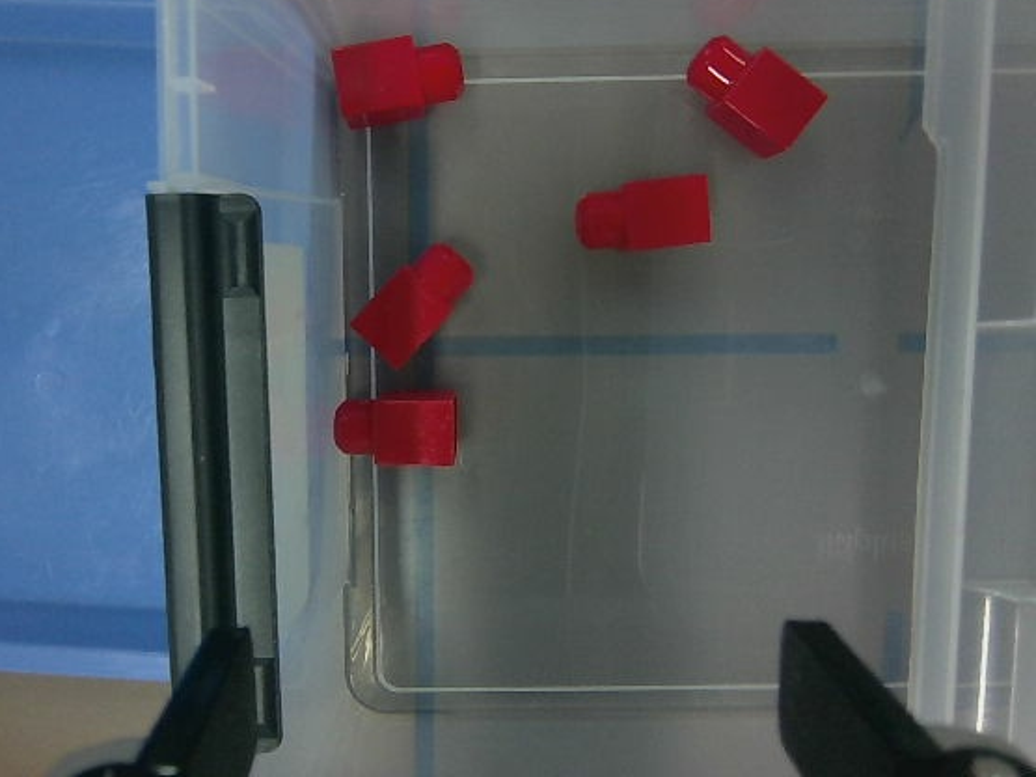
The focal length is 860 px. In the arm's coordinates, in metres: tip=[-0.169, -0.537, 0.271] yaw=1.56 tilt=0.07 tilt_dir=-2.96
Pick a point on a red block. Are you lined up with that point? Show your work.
Red block: at (761, 97)
Going straight down, the gripper lands at: (482, 425)
Error right in the image: about 0.126 m
Error up in the image: about 0.148 m
Image right, in the arm's axes = (cos(yaw), sin(yaw)) = (cos(1.56), sin(1.56)) = (0.011, 1.000)
Image up, in the arm's axes = (-sin(yaw), cos(yaw)) = (-1.000, 0.011)
Move = error right * image right + error up * image up = 0.126 * (0.011, 1.000) + 0.148 * (-1.000, 0.011) = (-0.147, 0.128) m
New position = tip + move = (-0.169, -0.537) + (-0.147, 0.128) = (-0.316, -0.409) m
Distance to move = sqrt((-0.147)^2 + 0.128^2) = 0.195 m
Lined up (within 0.02 m)? 0.195 >= 0.02, so no
